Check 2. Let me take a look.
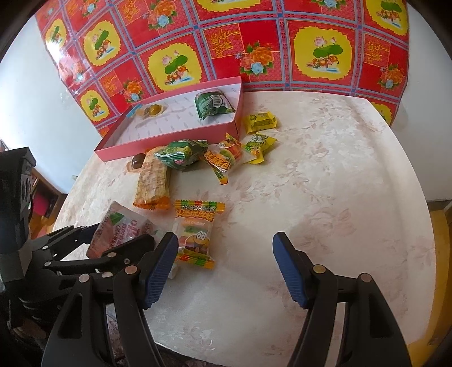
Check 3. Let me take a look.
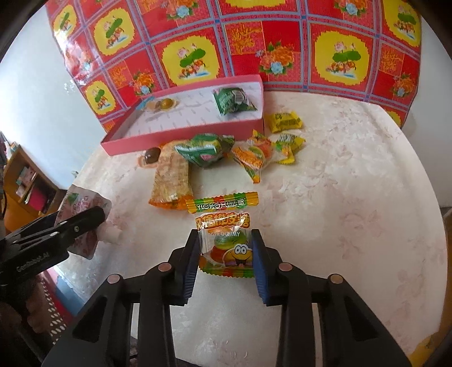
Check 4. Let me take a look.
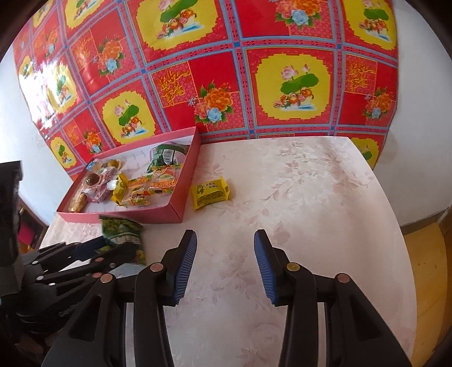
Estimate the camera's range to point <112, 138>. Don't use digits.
thirty centimetres
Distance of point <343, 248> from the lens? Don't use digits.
twelve centimetres
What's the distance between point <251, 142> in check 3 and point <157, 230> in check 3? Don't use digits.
thirteen centimetres
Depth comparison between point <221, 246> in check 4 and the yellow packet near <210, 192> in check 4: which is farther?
the yellow packet near <210, 192> in check 4
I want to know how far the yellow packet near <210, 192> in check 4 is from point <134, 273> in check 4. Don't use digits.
thirteen centimetres
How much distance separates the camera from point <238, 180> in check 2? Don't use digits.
nineteen centimetres
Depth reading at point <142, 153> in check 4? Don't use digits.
thirty-two centimetres
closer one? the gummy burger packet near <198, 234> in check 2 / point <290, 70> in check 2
the gummy burger packet near <198, 234> in check 2
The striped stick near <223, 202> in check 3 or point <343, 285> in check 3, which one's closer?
point <343, 285> in check 3
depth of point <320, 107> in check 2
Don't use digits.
twenty-three centimetres
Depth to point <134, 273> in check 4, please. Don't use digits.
fifteen centimetres
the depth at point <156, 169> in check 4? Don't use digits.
twenty-three centimetres
